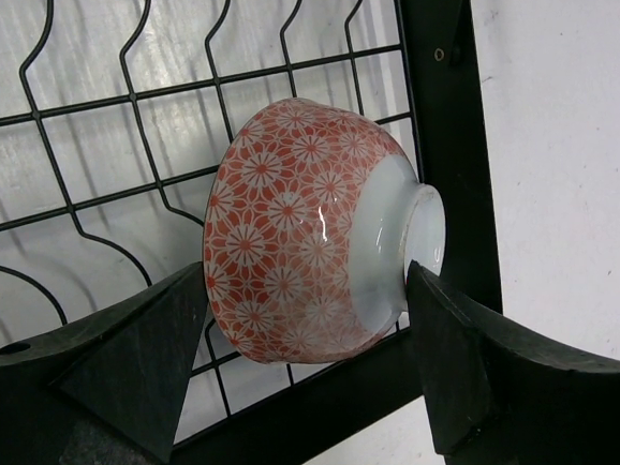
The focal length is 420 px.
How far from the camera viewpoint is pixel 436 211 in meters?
0.158

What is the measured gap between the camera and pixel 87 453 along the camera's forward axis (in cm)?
7.7

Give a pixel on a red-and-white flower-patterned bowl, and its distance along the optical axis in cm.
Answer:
(301, 235), 13.1 cm

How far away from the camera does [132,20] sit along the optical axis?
0.189m

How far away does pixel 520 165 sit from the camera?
1.004ft

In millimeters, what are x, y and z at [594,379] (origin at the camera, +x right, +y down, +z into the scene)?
(31, 16, 45)

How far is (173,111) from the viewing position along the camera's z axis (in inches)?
7.99

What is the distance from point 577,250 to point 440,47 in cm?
25.0

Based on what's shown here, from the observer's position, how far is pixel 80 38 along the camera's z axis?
0.182 m

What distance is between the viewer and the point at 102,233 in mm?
199

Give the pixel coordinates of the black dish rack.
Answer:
[97, 106]

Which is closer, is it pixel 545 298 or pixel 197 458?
pixel 197 458

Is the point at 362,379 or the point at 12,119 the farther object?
the point at 362,379

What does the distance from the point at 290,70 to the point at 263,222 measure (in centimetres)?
9.8

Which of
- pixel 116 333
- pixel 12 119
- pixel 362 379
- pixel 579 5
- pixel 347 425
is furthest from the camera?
pixel 579 5

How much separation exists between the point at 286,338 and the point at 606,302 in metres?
0.373

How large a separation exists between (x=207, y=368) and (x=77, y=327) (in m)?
0.125

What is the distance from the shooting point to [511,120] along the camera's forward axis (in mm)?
295

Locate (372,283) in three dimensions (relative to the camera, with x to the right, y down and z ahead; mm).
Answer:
(20, 17, 137)
